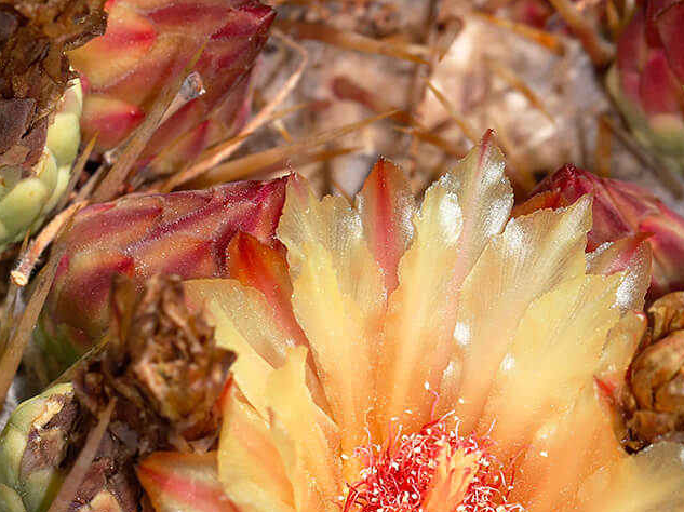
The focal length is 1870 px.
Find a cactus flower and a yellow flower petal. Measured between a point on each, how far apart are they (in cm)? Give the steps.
Cactus flower: at (446, 448), depth ~ 19.0 cm
Yellow flower petal: at (438, 283), depth ~ 19.1 cm
Offset across the image ~ 1.7 cm
Depth offset = 19.1 - 19.0 = 0.1 cm
Distance = sqrt(offset across the image**2 + depth offset**2) = sqrt(1.7**2 + 0.1**2) = 1.7 cm
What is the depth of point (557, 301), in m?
0.19
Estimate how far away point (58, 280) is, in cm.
19.2
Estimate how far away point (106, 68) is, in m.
0.20
